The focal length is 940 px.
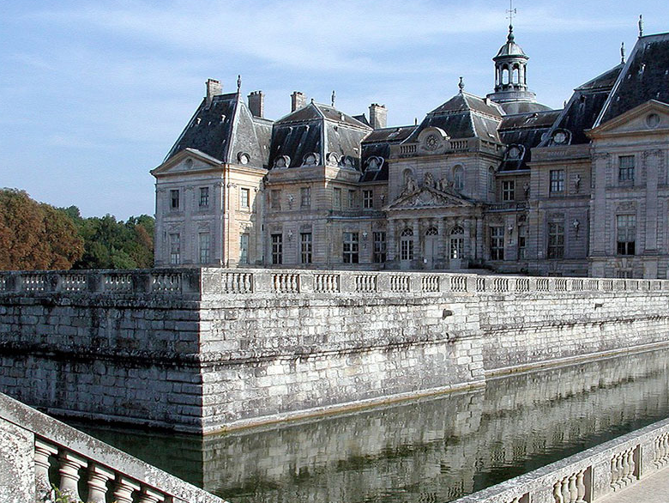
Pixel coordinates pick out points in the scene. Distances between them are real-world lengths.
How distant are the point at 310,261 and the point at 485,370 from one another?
34565mm

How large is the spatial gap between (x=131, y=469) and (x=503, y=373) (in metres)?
23.3

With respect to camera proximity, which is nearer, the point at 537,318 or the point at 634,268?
the point at 537,318

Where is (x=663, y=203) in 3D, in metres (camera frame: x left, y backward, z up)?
(-17.05, -47.98, 2.47)

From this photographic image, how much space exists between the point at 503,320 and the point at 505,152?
3032 cm

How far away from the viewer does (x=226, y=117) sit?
207 ft

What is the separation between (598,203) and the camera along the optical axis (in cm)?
4998

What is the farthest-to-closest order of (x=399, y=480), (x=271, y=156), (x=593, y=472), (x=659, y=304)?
(x=271, y=156) → (x=659, y=304) → (x=399, y=480) → (x=593, y=472)

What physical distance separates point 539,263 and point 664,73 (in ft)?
40.7

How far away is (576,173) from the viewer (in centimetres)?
5260

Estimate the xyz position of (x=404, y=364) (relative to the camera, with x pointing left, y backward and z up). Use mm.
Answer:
(-1813, -24326, -2924)

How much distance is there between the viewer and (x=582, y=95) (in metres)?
54.2

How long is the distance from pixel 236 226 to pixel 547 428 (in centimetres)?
4315

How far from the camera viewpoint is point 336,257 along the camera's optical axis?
62.0 metres

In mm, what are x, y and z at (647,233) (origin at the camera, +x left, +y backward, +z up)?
(-16363, -48359, 965)

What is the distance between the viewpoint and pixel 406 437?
1985 centimetres

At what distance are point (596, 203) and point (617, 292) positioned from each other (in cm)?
1336

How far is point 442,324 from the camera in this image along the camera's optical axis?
25.8 m

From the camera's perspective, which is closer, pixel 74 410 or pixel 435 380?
pixel 74 410

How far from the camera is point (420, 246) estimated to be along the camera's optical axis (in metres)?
58.4

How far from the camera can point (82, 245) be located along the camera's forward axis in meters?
71.0

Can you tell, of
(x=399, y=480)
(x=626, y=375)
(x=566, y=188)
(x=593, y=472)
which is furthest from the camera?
(x=566, y=188)

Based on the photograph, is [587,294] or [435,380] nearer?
[435,380]
